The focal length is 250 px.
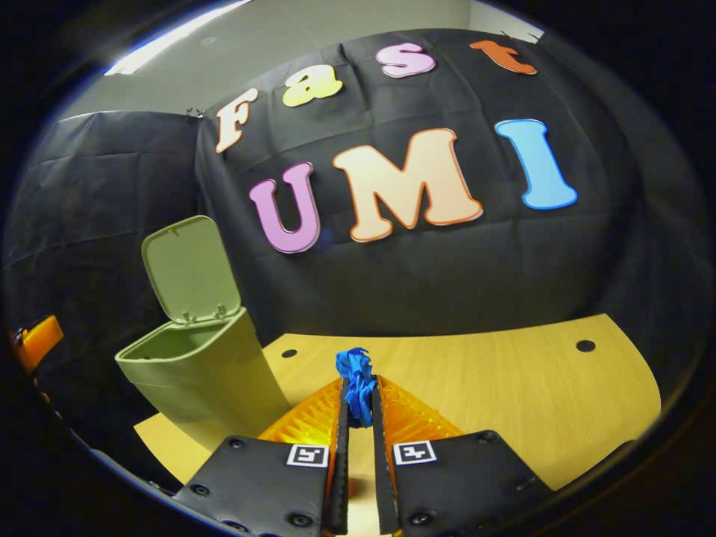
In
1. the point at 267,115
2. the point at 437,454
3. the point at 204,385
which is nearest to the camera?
the point at 437,454

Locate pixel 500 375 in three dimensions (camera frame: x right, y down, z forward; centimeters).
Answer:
(27.4, 22.0, 36.7)

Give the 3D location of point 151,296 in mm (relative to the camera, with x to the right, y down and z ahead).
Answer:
(-863, 104, 753)

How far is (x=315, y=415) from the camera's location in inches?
3.64

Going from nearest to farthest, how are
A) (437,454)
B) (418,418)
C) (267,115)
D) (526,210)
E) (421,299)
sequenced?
(437,454), (418,418), (526,210), (421,299), (267,115)

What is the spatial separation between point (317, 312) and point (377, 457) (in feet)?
2.341

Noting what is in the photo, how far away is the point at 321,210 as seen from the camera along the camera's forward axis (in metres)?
0.680

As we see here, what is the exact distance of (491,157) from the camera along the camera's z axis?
463 millimetres

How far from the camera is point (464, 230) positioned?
1.729 ft

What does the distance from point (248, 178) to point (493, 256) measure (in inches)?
32.49

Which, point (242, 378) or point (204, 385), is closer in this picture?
point (204, 385)

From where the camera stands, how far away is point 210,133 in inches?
33.54

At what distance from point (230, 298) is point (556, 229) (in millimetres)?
669

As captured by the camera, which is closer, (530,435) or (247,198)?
(530,435)

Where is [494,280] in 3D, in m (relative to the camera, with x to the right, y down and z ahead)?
(0.321, 0.025, 0.518)

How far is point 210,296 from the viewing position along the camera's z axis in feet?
1.108

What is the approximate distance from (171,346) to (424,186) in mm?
657

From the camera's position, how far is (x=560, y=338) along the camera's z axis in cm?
40.3

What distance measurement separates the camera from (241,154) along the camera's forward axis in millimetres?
784

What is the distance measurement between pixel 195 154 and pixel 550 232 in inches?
57.65

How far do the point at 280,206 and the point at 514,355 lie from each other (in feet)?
2.580

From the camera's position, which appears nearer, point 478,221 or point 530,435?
point 530,435

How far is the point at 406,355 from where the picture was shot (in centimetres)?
53.5
